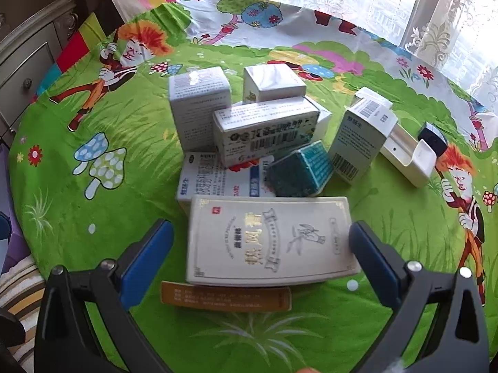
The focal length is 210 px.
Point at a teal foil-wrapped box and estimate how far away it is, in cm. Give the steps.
Location: (301, 173)
Opposite edges: (290, 153), (311, 196)
Size in the image = sqrt((311 - 290)**2 + (196 - 153)**2) = 48 px
True size ~ 2.9 cm
Distance = focal length * true size / size in the image = 210 * 2.9 / 48 = 12.7 cm
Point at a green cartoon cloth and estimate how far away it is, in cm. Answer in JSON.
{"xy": [95, 158], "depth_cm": 18.5}
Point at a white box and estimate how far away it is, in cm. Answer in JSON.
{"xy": [202, 91], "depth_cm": 12.6}
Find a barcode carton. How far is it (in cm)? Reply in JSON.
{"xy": [368, 122], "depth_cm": 14.3}
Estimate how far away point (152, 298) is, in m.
0.12
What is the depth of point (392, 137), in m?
0.23
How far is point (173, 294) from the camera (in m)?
0.10
